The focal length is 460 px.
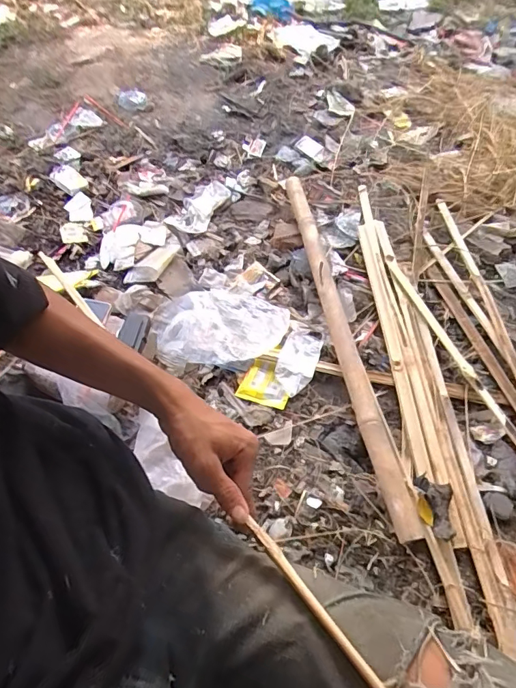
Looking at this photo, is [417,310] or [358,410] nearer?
[358,410]

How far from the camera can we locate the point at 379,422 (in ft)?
2.640

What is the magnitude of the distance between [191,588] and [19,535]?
155 mm

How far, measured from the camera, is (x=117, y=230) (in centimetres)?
112.2

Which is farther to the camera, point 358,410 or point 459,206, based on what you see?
point 459,206

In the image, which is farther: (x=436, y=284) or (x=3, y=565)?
(x=436, y=284)

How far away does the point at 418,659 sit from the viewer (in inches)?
15.14

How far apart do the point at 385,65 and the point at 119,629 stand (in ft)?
5.621

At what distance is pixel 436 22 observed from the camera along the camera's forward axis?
1.619m

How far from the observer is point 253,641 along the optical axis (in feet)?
1.295

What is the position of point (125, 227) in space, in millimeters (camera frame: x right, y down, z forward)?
(-325, -285, 1126)

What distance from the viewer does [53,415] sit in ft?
1.697

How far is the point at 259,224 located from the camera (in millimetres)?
1165

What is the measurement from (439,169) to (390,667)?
1189 millimetres

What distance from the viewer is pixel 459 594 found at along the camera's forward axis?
0.670 meters

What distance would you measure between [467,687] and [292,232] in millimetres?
935

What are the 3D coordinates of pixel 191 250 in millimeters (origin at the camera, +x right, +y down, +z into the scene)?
(-163, -230, 1127)

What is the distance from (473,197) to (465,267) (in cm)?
22.8

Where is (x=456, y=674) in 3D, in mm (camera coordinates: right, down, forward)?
(162, 268, 374)

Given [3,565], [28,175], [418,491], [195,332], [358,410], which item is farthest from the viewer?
[28,175]

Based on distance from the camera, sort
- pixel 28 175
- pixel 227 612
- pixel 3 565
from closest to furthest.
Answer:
pixel 3 565
pixel 227 612
pixel 28 175

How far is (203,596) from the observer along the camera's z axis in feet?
1.347

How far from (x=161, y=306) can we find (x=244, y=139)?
0.631 meters
